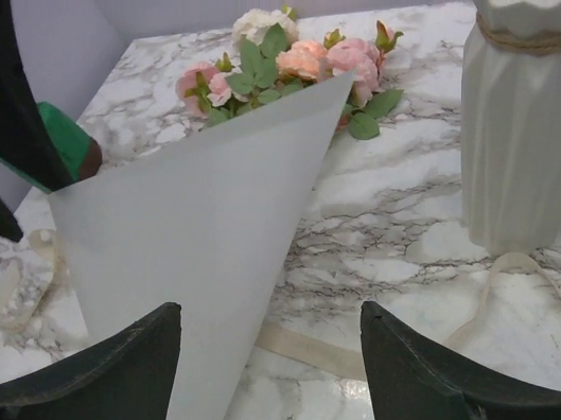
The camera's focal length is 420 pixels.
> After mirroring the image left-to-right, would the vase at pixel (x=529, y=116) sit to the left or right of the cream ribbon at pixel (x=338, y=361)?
left
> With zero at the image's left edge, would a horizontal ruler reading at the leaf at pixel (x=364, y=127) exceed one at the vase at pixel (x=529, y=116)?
no
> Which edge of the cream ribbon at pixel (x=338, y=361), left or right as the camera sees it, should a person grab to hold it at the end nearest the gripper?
left
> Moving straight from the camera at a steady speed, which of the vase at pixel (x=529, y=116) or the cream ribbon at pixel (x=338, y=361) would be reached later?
the cream ribbon
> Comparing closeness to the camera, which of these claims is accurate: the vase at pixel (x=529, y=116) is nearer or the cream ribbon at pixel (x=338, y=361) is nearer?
the vase is nearer
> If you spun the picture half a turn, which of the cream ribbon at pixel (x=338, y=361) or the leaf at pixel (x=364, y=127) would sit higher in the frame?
the cream ribbon
